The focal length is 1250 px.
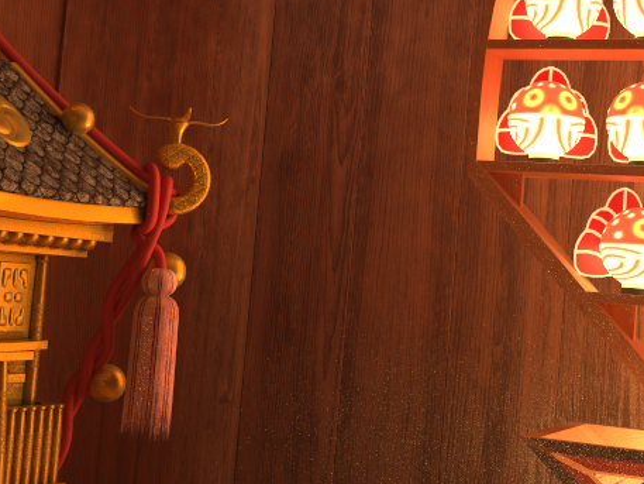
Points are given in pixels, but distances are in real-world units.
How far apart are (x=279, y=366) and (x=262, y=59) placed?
29.8 inches

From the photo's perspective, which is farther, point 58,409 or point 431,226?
point 431,226

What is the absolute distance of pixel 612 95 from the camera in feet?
9.04

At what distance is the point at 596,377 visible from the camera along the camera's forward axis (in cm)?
273

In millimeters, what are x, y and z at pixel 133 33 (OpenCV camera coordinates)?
(-390, -434, 2618)

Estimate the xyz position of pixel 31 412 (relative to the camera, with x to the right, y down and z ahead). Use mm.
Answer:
(-374, 220, 1655)

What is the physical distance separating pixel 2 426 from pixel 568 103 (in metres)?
1.12

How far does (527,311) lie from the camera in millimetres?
2811

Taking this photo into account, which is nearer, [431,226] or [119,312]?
[119,312]

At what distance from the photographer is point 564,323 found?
2771 mm

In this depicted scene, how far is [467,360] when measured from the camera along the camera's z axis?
287 centimetres

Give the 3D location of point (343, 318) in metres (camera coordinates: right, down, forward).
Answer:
(0.05, 0.18, 3.01)

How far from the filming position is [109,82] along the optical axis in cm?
256

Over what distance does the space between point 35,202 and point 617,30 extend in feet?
5.41

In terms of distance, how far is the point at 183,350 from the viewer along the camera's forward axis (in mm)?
2869

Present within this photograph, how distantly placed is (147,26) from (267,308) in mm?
797

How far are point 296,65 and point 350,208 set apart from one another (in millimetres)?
392

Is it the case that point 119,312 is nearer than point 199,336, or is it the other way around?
point 119,312

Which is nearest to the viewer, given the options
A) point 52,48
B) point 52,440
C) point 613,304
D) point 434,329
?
point 52,440

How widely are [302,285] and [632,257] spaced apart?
114 centimetres

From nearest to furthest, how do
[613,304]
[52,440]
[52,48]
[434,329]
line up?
[52,440]
[613,304]
[52,48]
[434,329]

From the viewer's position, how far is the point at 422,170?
2946 millimetres

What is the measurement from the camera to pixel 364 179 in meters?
3.01
